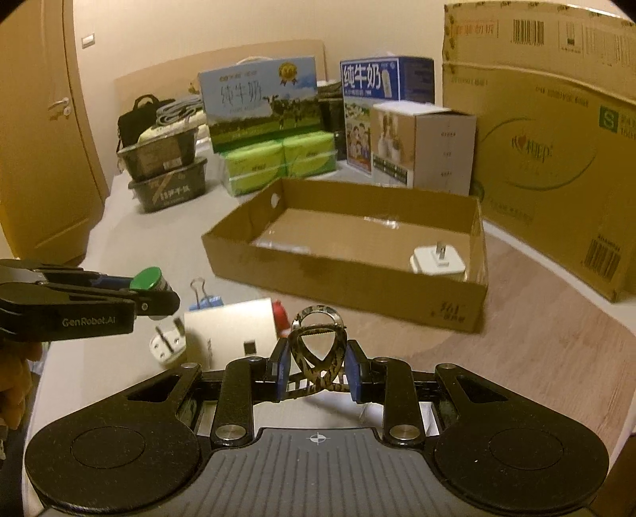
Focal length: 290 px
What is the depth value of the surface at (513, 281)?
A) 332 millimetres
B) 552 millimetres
A

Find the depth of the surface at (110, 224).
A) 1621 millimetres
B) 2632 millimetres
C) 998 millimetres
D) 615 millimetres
D

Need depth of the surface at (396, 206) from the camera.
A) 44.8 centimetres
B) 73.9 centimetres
A

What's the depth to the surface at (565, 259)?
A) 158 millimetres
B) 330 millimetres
B

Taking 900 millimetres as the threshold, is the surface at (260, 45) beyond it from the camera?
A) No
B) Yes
B

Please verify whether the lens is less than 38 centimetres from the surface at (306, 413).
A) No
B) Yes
B

